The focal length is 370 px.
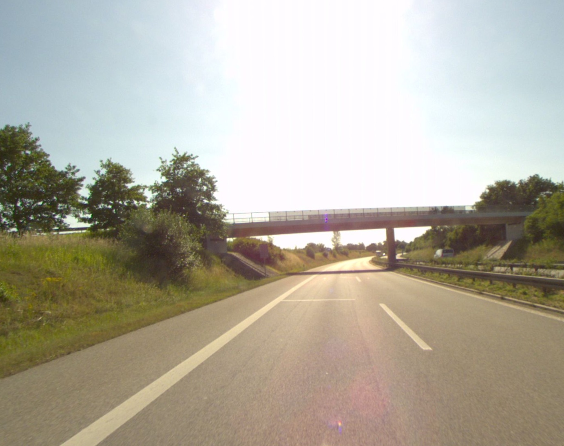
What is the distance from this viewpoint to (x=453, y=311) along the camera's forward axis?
32.3ft

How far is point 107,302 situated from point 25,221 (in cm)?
2313

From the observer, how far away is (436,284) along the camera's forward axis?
19171 mm

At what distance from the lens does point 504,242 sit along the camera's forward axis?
55.8 m

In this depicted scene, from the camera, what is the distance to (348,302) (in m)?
13.0

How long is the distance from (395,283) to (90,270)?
15.5m

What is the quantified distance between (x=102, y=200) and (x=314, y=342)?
32.7 metres

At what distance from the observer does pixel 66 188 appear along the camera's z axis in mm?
35533

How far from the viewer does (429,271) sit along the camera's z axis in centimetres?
2589

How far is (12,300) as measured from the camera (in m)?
11.6

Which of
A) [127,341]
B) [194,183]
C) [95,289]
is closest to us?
[127,341]

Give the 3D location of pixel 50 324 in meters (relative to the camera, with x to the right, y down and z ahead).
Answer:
(-6.78, 3.09, 11.85)

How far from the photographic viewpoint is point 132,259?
22.4 meters

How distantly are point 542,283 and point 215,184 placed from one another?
32074 millimetres

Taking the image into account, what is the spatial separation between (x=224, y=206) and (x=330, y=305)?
84.8 feet

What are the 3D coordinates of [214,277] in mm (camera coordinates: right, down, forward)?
(-4509, 3947, 26833)

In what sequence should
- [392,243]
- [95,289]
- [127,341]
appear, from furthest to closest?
[392,243], [95,289], [127,341]

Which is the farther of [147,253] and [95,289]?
[147,253]

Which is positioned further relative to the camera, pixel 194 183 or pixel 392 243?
pixel 392 243

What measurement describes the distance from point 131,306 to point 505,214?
53.2 metres

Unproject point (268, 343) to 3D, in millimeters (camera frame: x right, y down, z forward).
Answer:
(-209, 2403, 7280)

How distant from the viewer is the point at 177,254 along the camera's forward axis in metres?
23.4

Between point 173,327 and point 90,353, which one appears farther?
point 173,327
